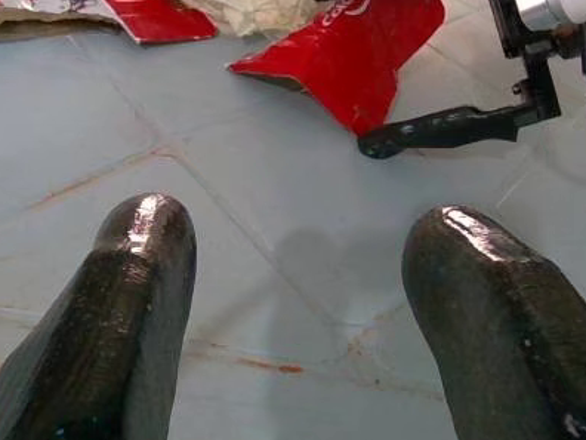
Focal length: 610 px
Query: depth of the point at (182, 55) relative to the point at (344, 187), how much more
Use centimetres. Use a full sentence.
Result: From the camera, the point at (182, 55) is more distant than the point at (344, 187) by 4.1 centimeters.
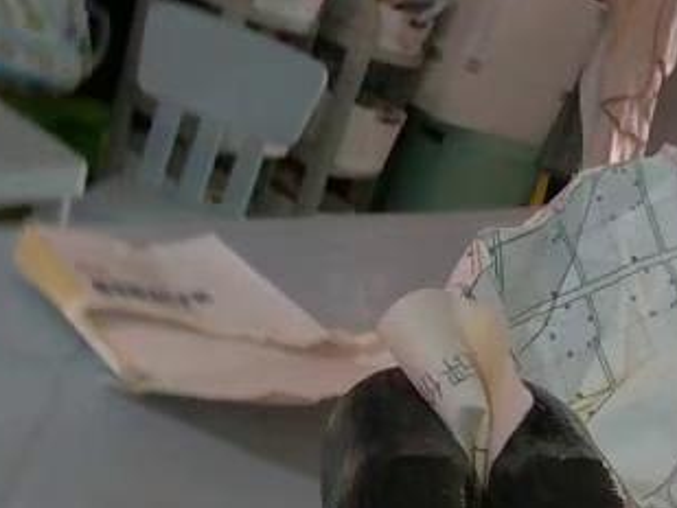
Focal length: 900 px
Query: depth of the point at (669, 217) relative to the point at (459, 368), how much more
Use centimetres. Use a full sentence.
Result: From the camera, the point at (669, 217) is more distant than the point at (459, 368) by 4.1 centimeters.
